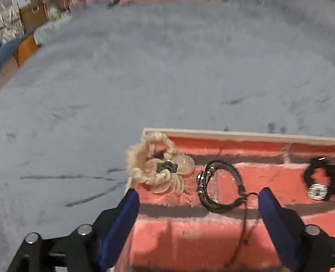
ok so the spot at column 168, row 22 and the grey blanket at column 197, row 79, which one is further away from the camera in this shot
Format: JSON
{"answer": "spot at column 168, row 22"}
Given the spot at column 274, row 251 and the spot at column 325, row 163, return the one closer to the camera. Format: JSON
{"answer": "spot at column 274, row 251"}
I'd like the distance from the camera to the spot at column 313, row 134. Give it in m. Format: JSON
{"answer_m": 0.279}
